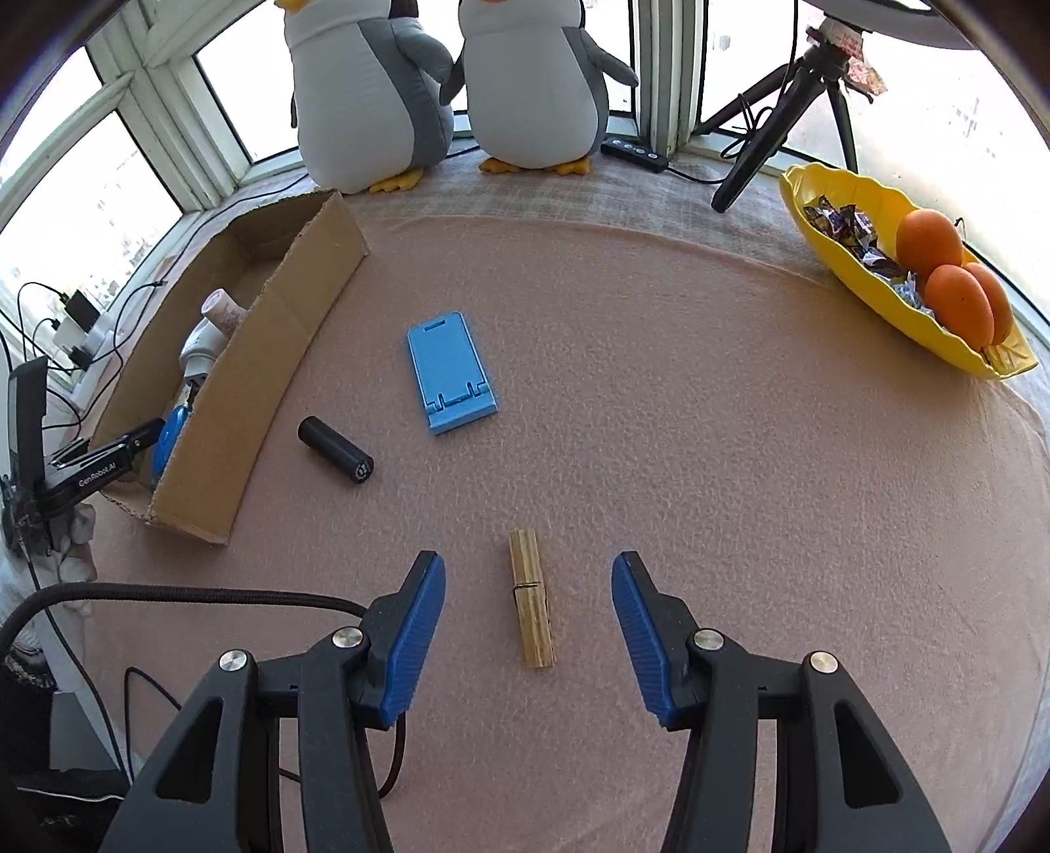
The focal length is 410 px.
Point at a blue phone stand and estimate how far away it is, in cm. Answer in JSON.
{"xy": [450, 370], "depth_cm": 21.8}
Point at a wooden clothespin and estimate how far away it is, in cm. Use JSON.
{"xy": [531, 598], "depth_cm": 16.0}
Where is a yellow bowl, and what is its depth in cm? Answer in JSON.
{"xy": [846, 262], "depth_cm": 17.4}
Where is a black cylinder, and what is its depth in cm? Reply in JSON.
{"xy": [336, 450], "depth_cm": 19.6}
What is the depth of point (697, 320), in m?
0.22
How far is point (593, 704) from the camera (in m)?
0.15
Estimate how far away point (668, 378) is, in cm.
20.5
